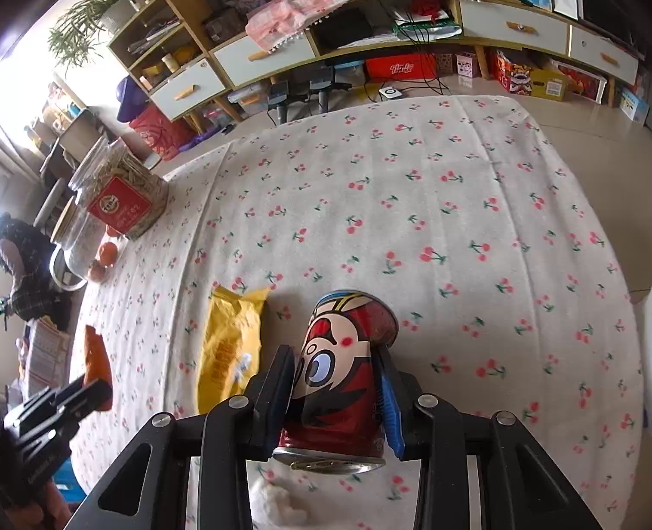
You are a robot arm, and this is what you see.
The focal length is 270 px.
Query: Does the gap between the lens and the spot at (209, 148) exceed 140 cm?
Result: Nope.
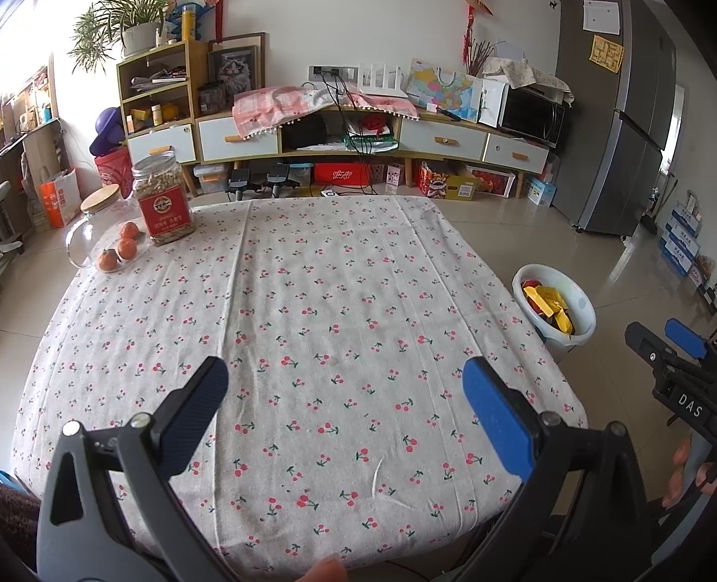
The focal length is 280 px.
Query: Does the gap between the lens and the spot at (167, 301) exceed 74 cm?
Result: Nope.
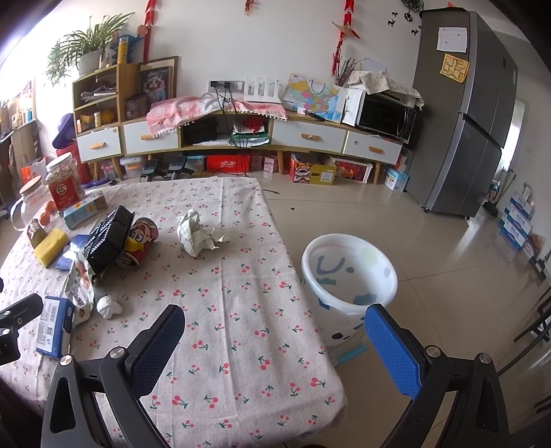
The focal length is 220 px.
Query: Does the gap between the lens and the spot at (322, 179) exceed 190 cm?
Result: Nope.
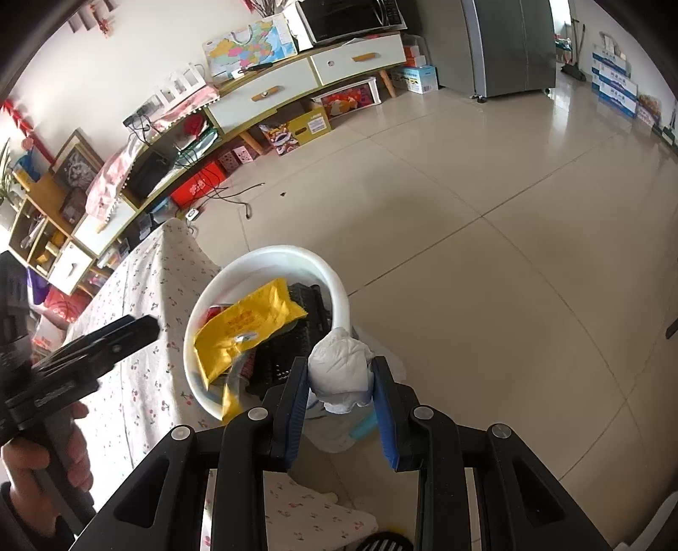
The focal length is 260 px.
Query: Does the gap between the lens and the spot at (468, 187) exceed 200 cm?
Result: Nope.
